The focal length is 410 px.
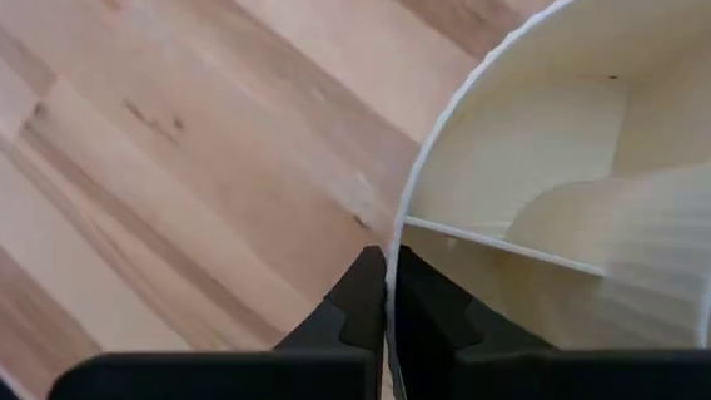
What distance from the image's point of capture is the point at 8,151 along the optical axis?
0.684 feet

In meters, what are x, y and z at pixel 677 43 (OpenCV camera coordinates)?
(0.094, -0.045, 0.118)

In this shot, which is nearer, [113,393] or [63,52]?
[113,393]

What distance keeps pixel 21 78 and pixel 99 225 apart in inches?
3.60

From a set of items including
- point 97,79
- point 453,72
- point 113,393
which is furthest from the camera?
point 97,79

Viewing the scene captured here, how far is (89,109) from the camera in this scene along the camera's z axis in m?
0.201

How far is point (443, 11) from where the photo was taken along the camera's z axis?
0.574 ft

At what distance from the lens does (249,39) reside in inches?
7.41

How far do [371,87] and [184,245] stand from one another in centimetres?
11.3

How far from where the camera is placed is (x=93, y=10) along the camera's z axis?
203 mm

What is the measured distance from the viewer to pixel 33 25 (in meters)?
0.209

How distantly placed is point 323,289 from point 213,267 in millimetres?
53

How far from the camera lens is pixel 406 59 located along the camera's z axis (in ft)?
0.580

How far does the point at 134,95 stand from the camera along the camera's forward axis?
0.197 meters

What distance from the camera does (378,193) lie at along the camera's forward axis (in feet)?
0.580

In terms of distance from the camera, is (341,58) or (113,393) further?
(341,58)

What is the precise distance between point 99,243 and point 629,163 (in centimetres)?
23.3

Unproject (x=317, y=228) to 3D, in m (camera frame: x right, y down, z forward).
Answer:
(-0.017, 0.013, 0.181)

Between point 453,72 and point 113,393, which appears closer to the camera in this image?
point 113,393

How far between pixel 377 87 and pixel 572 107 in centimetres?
7.7

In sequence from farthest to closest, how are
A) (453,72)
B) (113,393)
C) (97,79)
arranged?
1. (97,79)
2. (453,72)
3. (113,393)

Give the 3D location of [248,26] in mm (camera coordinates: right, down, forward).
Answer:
(-50, -81, 188)

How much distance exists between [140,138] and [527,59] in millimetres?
174
